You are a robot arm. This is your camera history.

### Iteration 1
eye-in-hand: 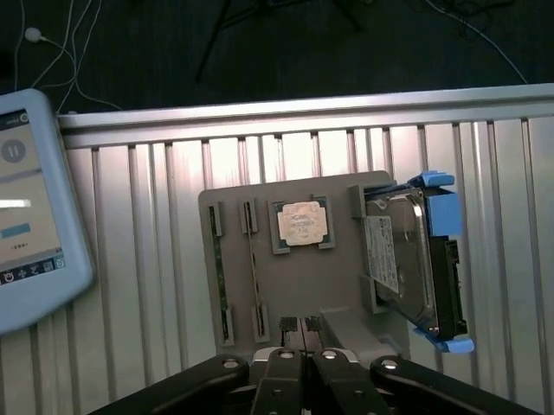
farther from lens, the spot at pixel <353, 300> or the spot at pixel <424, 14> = The spot at pixel <424, 14>.
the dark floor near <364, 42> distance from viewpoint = 121.0 cm.
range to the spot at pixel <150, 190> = 36.9 cm.

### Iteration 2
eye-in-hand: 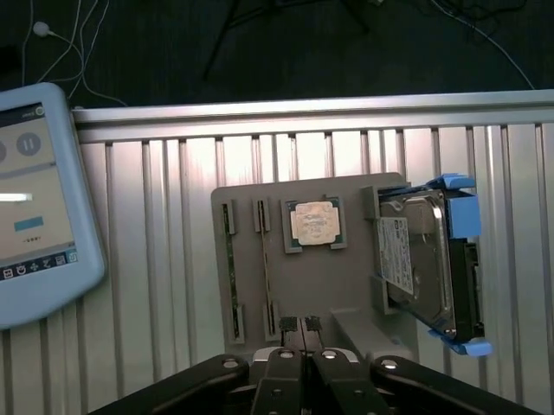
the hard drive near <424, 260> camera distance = 24.5 cm.

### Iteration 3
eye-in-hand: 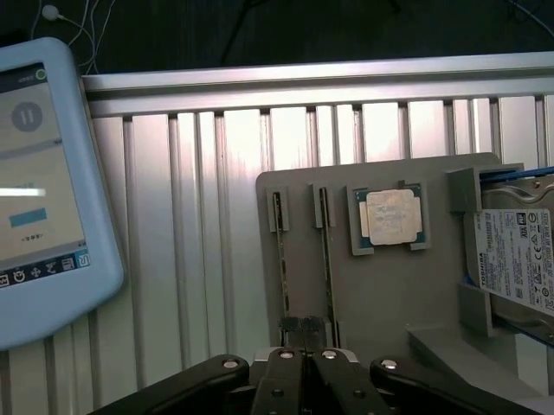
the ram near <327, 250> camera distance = 26.6 cm.
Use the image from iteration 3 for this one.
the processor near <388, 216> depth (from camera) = 27.2 cm.
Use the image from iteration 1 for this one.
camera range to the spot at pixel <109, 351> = 36.3 cm.
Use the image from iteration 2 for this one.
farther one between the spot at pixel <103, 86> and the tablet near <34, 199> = The spot at pixel <103, 86>.
